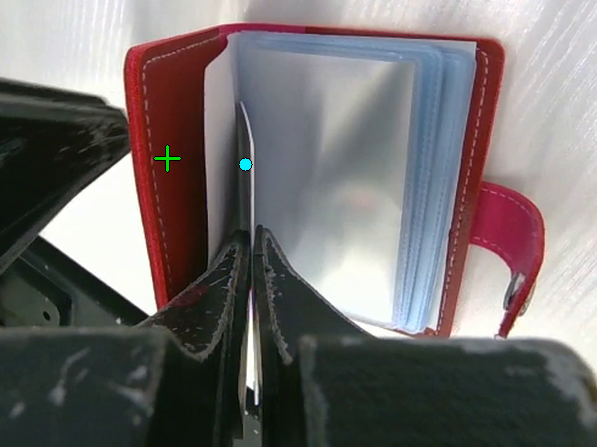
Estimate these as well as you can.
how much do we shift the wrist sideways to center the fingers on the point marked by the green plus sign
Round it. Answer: left by 2 cm
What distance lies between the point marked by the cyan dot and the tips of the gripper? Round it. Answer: 3 cm
